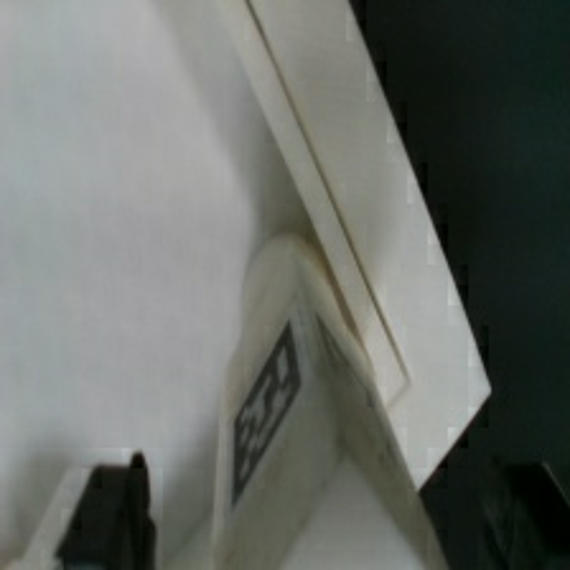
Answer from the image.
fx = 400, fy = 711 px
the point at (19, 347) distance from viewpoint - 139 mm
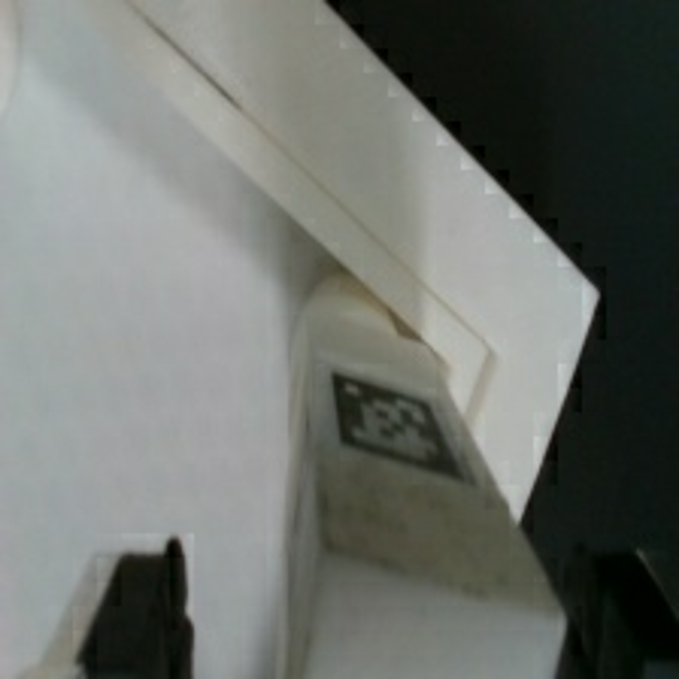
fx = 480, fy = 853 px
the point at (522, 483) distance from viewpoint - 130 mm
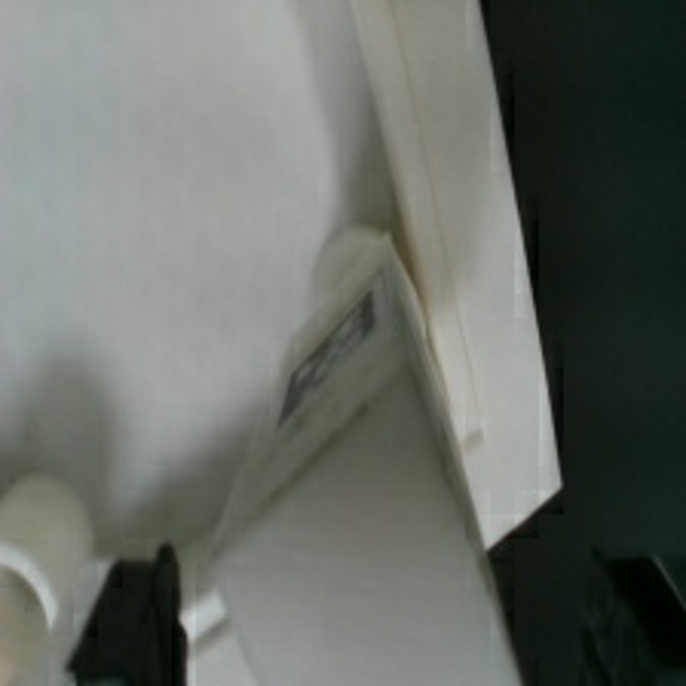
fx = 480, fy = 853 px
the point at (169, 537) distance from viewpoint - 165 mm
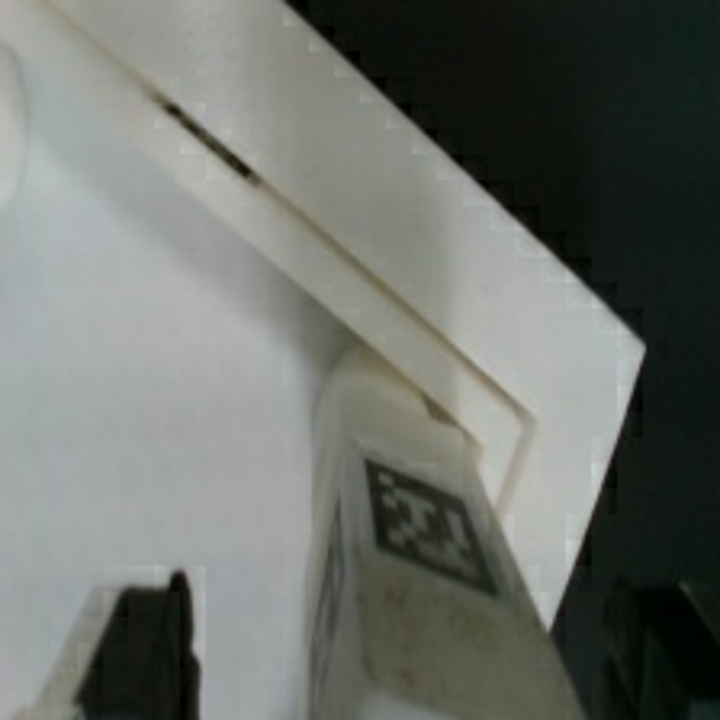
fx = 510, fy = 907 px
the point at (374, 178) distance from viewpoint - 110 mm
